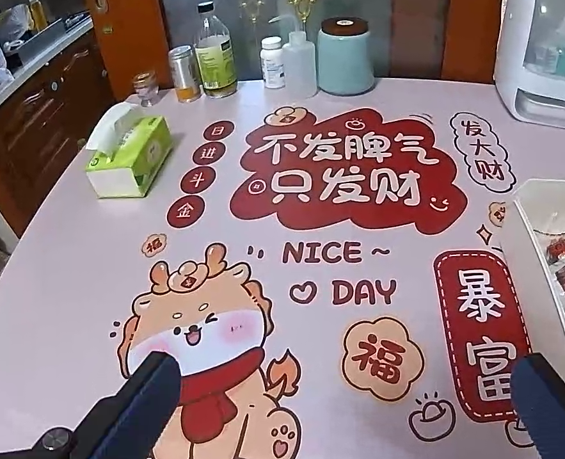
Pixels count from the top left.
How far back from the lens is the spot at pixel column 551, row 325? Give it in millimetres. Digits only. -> 285
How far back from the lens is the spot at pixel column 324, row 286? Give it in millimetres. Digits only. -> 428
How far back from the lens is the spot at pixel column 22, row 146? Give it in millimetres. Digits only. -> 1289
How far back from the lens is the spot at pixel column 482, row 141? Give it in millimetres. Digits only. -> 584
